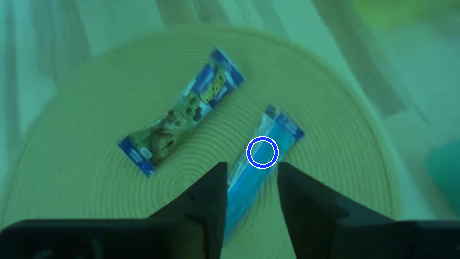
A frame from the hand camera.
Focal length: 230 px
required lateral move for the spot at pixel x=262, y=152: right
